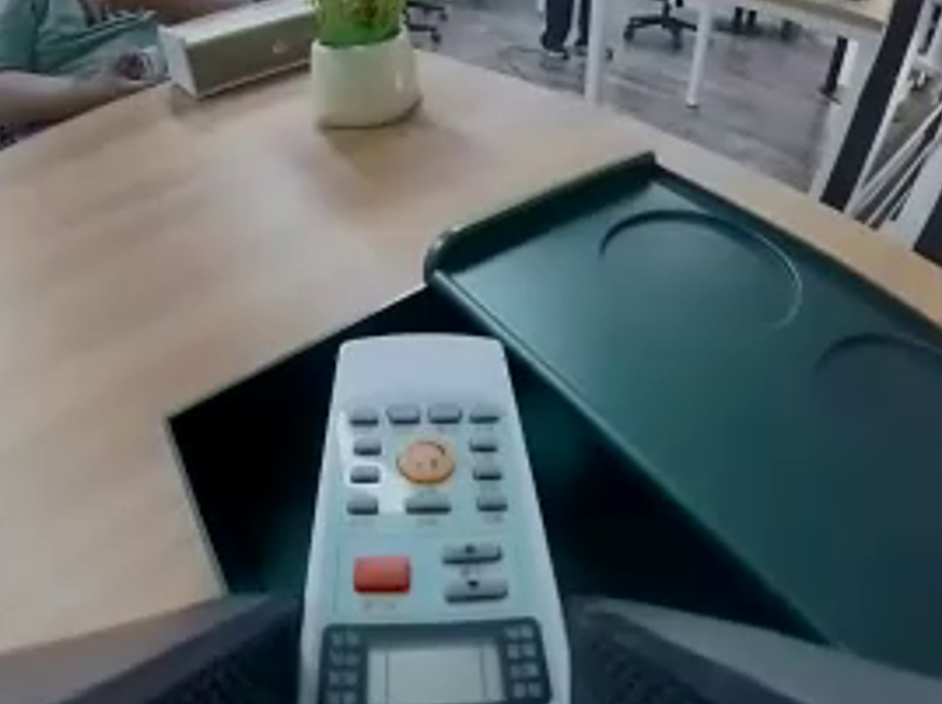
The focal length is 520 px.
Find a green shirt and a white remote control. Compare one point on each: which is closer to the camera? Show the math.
Green shirt: at (36, 22), depth ≈ 79.4 cm
White remote control: at (432, 649), depth ≈ 9.4 cm
Depths: 9.4 < 79.4
Answer: white remote control
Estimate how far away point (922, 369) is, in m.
0.16
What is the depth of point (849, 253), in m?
0.32
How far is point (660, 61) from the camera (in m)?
3.06
